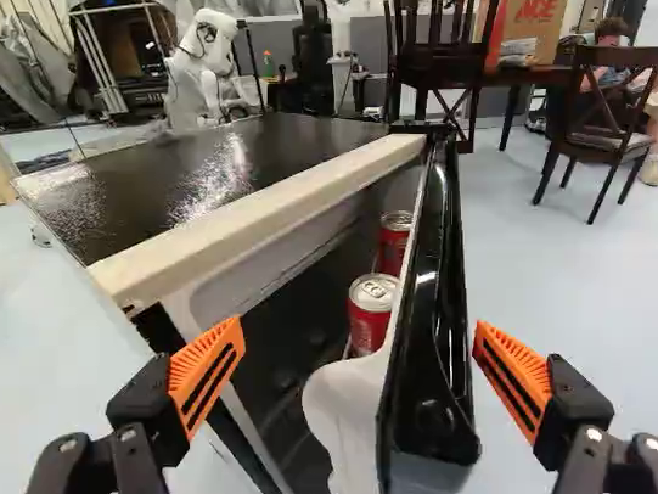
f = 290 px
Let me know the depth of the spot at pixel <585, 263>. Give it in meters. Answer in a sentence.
Seen from the camera, the spot at pixel <585, 263> lies at a depth of 1.31 m.
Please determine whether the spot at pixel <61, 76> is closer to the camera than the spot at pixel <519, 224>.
no
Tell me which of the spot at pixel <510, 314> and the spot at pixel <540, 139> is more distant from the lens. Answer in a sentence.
Of the spot at pixel <510, 314> and the spot at pixel <540, 139>, the one sitting further away is the spot at pixel <540, 139>.
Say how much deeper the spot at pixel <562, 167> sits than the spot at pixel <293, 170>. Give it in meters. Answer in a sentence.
In this image, the spot at pixel <562, 167> is behind the spot at pixel <293, 170> by roughly 1.98 m.
